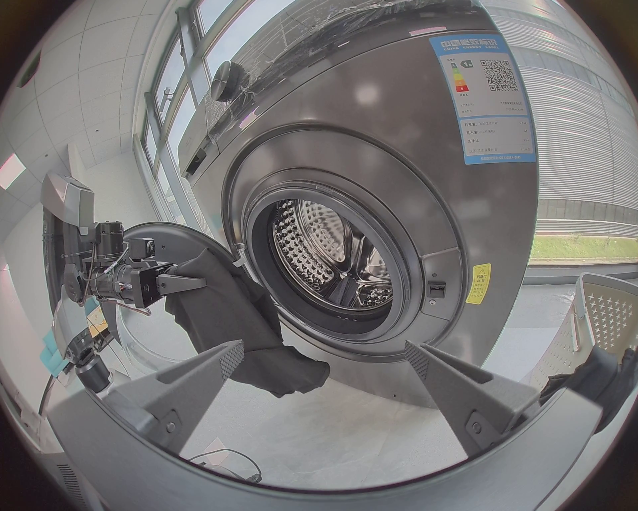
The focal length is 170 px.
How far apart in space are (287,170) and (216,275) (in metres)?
0.18

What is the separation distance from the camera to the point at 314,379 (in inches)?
10.55

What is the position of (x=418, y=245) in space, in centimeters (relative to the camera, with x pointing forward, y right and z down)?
(17.0, 10.6, -1.1)

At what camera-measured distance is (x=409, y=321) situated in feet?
0.75

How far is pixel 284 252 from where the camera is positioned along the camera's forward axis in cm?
45.1

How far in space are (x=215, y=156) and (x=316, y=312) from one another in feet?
1.29

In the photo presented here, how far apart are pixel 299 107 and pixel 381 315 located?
0.35 meters

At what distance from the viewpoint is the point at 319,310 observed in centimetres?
41.7

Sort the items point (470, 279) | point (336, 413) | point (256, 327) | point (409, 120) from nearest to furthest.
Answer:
point (409, 120) < point (470, 279) < point (256, 327) < point (336, 413)

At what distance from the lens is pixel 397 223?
170 mm

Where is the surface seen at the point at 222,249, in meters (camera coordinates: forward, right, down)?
(0.363, -0.220, -0.013)

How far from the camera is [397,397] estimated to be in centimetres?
37.8

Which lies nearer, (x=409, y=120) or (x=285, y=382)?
(x=409, y=120)

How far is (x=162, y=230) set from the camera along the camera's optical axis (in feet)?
0.94

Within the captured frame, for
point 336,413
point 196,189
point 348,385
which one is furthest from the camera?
point 348,385

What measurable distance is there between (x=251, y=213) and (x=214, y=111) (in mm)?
178

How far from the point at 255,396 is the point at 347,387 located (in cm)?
35.9

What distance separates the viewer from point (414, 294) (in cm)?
20.2

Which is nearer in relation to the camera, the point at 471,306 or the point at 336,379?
the point at 471,306

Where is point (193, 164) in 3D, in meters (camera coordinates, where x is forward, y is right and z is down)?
(0.291, -0.264, -0.191)

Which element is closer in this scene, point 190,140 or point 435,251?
point 435,251

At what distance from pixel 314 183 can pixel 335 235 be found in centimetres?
38.9

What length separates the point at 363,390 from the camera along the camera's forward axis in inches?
18.03
